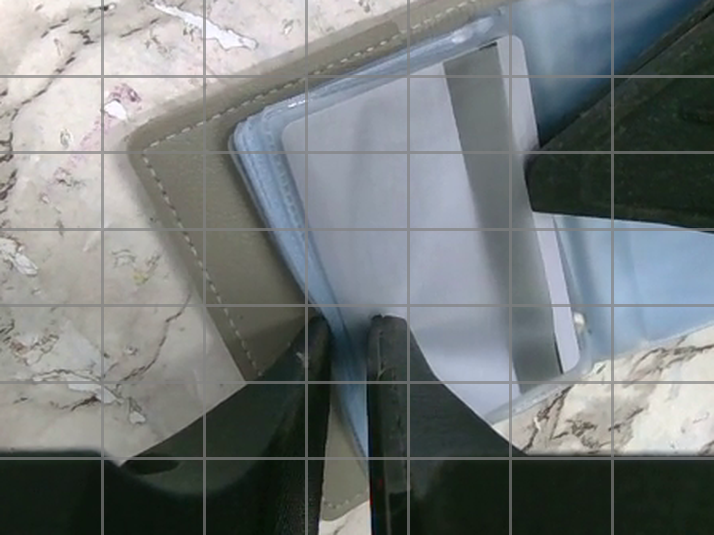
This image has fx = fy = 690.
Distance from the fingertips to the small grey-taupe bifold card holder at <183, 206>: 44 millimeters.
